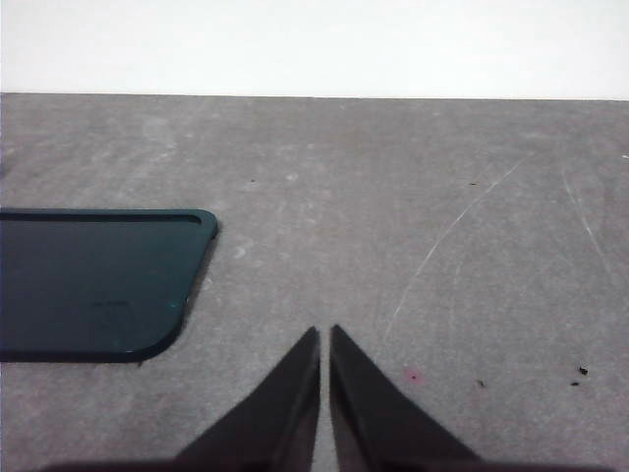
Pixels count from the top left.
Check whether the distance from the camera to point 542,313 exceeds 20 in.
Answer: No
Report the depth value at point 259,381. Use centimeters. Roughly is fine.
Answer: 25 cm
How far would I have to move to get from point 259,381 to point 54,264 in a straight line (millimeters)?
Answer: 193 mm
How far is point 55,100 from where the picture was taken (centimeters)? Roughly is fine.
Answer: 66 cm
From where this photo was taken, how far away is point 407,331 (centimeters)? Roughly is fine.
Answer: 28 cm
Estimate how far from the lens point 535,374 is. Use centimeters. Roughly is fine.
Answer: 25 cm
